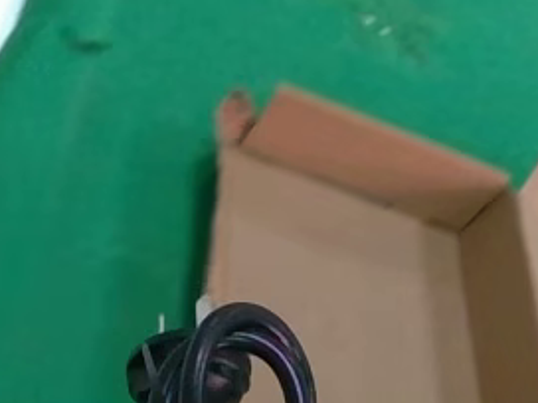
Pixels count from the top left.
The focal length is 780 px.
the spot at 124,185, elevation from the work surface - 0.0 cm
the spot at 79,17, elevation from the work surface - 1.9 cm
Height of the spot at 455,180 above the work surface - 4.0 cm
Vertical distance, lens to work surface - 34.4 cm
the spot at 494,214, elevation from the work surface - 3.5 cm
